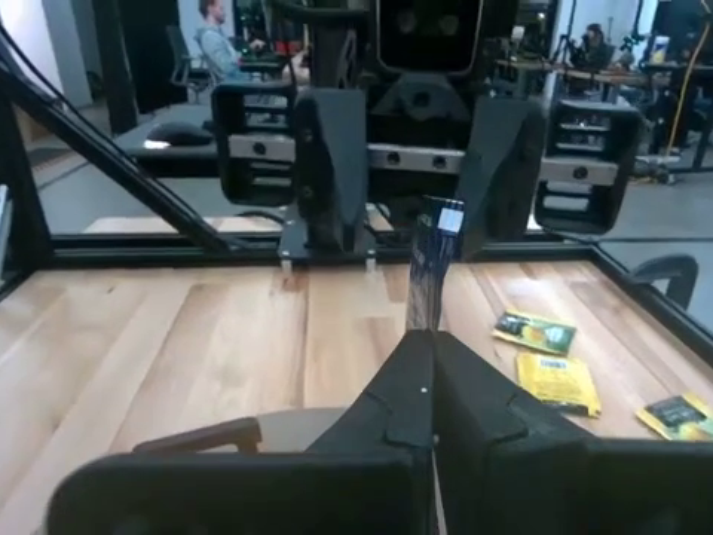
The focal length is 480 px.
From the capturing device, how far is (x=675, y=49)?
12.796 feet

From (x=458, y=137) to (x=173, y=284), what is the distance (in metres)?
0.458

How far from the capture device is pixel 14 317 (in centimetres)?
51.5

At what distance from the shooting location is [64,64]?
4850mm

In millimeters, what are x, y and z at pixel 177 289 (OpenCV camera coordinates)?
(-207, 25, 572)

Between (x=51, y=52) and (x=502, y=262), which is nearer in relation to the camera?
(x=502, y=262)

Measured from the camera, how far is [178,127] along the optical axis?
3.141ft

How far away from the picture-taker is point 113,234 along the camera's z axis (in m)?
0.671

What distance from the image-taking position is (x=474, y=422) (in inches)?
2.64

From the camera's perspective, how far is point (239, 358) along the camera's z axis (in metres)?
0.452

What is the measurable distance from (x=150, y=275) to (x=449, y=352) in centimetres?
57.4

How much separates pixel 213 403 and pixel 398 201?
0.260 m

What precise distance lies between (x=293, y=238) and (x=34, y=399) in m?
0.335

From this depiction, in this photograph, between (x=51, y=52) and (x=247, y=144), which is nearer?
(x=247, y=144)

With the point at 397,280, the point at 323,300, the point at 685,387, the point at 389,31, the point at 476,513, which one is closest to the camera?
the point at 476,513

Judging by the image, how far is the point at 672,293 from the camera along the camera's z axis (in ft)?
1.892

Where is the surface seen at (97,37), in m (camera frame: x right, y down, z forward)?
(-2.346, -2.085, 4.487)
